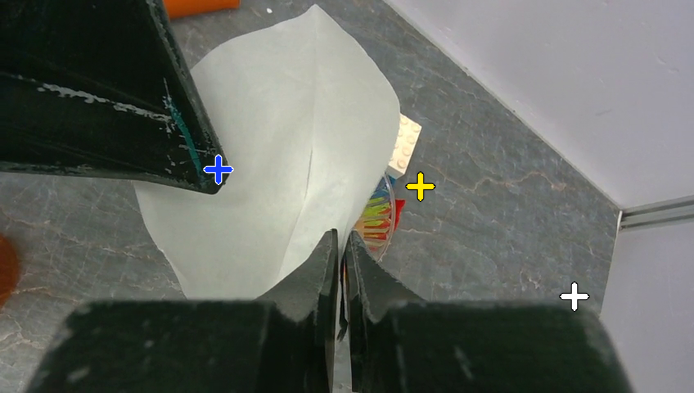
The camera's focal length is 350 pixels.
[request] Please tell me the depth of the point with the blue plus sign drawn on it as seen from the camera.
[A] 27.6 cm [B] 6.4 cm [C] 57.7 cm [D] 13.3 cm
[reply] D
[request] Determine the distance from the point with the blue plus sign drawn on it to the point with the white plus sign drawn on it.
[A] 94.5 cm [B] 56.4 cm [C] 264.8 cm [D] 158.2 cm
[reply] B
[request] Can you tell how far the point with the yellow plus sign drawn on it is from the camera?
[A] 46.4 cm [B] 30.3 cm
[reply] A
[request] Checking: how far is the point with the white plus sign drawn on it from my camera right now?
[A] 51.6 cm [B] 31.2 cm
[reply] A
